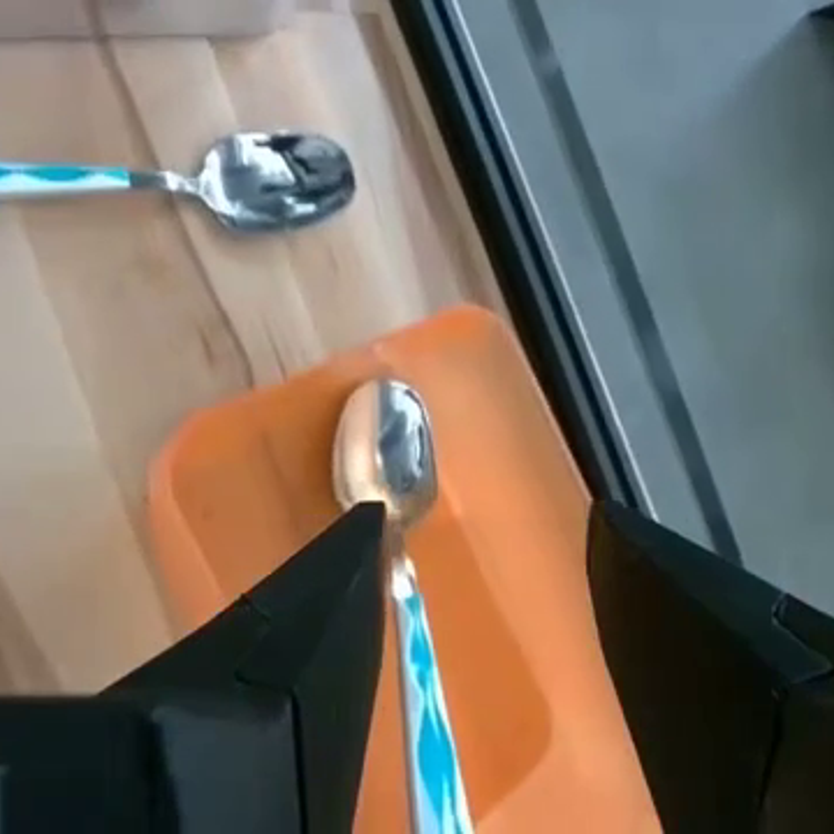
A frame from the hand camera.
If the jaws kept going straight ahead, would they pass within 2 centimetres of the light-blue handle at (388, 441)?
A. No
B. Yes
A
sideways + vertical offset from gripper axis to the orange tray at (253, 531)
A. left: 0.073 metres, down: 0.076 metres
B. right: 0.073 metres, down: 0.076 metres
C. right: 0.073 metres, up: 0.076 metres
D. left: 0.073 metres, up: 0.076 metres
A
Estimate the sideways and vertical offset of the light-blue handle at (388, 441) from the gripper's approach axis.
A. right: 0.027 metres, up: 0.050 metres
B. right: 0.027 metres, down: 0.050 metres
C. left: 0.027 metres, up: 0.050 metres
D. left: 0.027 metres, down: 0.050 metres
D
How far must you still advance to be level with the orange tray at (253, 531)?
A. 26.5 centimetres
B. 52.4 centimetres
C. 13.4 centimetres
C
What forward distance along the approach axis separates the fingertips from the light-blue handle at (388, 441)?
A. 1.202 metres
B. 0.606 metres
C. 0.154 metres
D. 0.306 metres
C
